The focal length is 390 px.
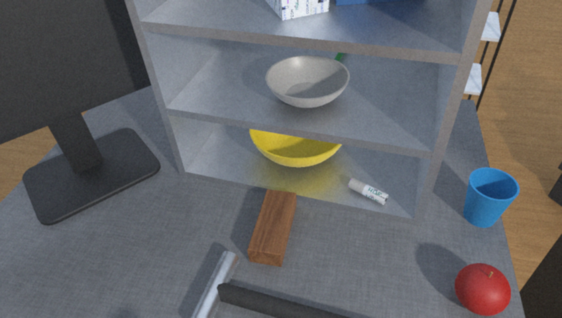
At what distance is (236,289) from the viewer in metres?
0.530

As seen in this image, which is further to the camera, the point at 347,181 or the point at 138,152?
the point at 138,152

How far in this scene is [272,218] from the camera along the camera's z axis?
605 millimetres

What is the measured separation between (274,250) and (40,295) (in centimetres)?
34.2

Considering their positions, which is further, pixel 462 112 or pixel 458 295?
pixel 462 112

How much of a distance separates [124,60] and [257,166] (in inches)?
11.43

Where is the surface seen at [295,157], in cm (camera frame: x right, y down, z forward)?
(2.6, -0.3, 72.6)

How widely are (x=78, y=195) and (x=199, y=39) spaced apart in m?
0.345

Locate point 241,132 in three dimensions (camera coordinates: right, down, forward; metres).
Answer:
(-0.079, -0.054, 0.794)

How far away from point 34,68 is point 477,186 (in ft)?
2.300

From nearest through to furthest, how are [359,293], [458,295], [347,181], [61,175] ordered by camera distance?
[458,295] → [359,293] → [347,181] → [61,175]

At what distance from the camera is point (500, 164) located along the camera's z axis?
1.875 m

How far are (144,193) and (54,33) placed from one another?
0.289 meters

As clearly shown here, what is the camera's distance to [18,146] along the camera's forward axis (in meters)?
2.155

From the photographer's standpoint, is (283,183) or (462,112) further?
(462,112)

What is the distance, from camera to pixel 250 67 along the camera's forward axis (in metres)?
0.699

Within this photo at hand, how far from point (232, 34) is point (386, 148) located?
0.827 feet

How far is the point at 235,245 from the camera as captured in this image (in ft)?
2.008

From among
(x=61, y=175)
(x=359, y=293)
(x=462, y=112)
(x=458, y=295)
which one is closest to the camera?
(x=458, y=295)

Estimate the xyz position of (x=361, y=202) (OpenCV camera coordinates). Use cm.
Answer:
(13.2, 7.1, 64.5)

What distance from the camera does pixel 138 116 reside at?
0.872m

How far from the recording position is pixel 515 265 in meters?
1.486

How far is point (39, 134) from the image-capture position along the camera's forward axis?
7.282 feet
